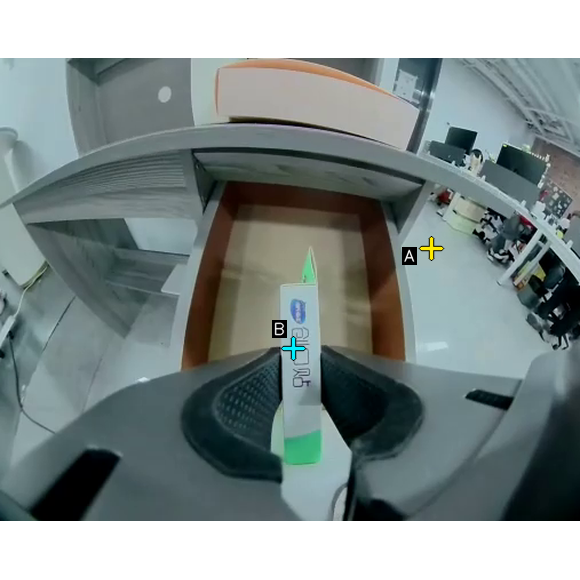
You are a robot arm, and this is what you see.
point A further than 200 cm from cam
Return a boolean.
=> false
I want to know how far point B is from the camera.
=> approx. 10.8 cm
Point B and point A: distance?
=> approx. 153.0 cm
